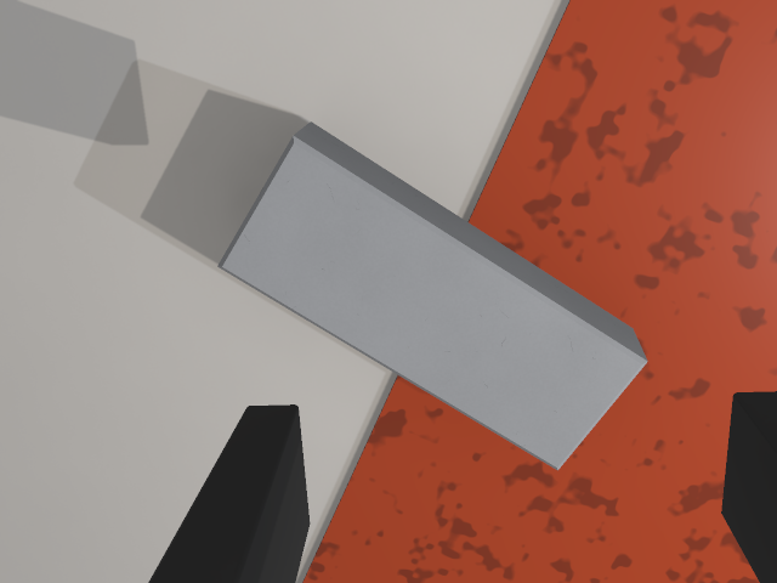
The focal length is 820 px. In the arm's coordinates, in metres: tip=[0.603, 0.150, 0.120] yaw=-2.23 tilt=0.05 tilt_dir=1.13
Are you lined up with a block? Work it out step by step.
Block: pixel (432, 298)
Where the gripper would land: (497, 232)
Gap right in the image ~ -0.019 m
Gap up in the image ~ -0.011 m
Image right, in the arm's axes = (cos(yaw), sin(yaw)) = (cos(-2.23), sin(-2.23)) = (-0.612, -0.790)
Image up, in the arm's axes = (-sin(yaw), cos(yaw)) = (0.790, -0.612)
Move = gap right * image right + gap up * image up = -0.019 * (-0.612, -0.790) + (-0.011) * (0.790, -0.612) = (0.003, 0.022) m
Goal = tip + move = (0.603, 0.150) + (0.003, 0.022) = (0.606, 0.172) m
Distance to move = sqrt(0.003**2 + 0.022**2) = 0.022 m
Lined up (within 0.02 m)? 0.022 >= 0.02, so no
